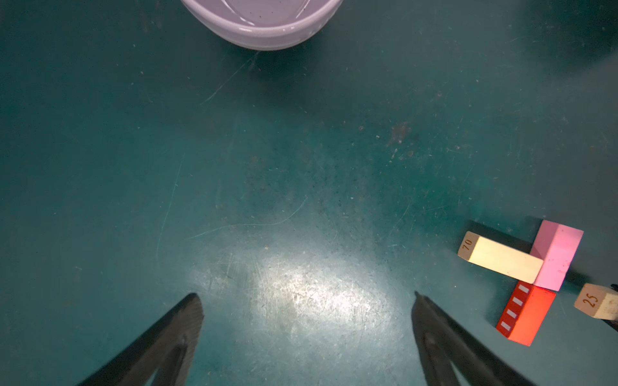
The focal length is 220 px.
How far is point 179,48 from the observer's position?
165 millimetres

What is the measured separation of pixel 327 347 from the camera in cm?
21.0

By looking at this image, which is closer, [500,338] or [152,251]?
[152,251]

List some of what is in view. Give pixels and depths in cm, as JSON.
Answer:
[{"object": "lilac bowl", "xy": [264, 29], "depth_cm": 11.3}]

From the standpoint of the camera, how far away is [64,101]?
163 millimetres

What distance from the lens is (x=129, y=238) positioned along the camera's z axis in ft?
0.594

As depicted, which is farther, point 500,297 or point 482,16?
point 500,297

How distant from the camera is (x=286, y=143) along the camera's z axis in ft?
0.593

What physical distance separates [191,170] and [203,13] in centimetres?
10.6

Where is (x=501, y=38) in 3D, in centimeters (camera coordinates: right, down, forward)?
(16.6, -12.0, 18.3)

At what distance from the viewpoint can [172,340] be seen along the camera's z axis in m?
0.076

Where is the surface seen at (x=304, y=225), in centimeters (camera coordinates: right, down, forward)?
(-0.1, 3.1, 19.2)

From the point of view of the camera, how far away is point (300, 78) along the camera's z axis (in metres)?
0.175

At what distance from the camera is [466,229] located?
205 mm

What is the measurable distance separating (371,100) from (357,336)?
208mm

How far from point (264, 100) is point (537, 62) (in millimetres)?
239

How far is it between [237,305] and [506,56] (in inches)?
12.35
